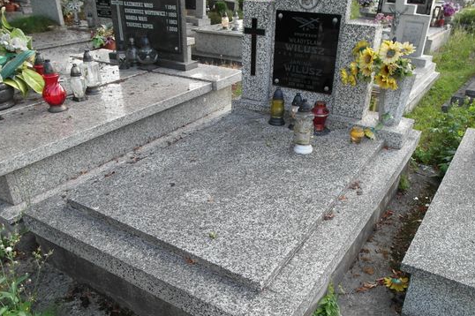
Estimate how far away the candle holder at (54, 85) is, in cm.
246.5
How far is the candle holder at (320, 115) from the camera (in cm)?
270.3
